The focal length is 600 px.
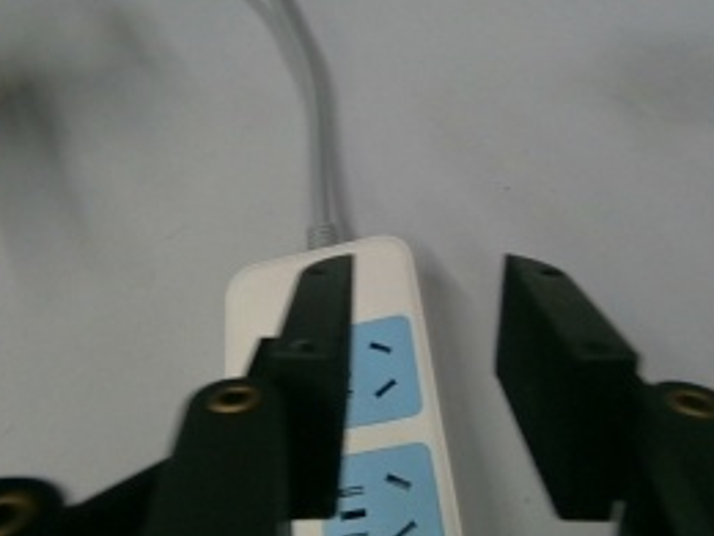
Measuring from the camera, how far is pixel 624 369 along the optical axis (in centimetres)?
7.2

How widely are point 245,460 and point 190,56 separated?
1.059ft

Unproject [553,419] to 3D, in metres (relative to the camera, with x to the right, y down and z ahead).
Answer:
(0.026, 0.020, 0.079)

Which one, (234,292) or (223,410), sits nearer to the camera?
(223,410)

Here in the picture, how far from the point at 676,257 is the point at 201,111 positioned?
0.236 meters

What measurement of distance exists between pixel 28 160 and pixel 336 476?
0.323 meters

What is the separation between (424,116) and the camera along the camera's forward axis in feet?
0.902

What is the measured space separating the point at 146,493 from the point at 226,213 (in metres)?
0.220

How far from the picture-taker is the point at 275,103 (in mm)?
304

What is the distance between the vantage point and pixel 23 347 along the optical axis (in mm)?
271

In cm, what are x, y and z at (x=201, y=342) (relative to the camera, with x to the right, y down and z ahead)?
(-6.4, 3.1, 24.9)

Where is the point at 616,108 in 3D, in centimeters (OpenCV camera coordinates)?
(11.0, -6.8, 25.0)

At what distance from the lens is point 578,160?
24.3cm

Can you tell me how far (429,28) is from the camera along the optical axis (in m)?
0.301

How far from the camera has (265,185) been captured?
280mm

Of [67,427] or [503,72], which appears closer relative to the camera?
[67,427]

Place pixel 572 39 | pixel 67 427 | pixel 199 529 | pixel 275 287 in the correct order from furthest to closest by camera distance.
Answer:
pixel 572 39
pixel 67 427
pixel 275 287
pixel 199 529

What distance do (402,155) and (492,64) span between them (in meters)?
0.064

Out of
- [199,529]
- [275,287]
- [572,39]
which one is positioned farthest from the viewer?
[572,39]

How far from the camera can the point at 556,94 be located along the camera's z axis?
262mm

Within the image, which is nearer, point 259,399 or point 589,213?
point 259,399

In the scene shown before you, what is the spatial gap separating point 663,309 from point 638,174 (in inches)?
2.28

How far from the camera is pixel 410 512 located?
0.556ft
